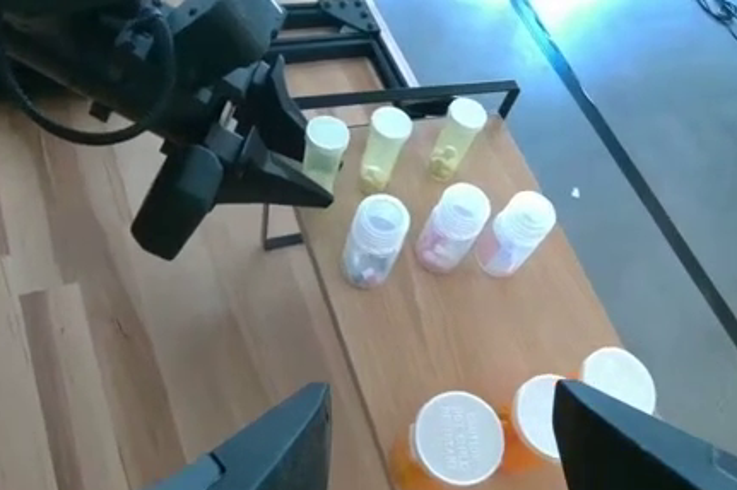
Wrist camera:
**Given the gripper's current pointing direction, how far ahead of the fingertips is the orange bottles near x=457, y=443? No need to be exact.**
Still 13 centimeters.

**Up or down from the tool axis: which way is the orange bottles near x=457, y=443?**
It's down.

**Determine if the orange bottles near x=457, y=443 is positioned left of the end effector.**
Nope

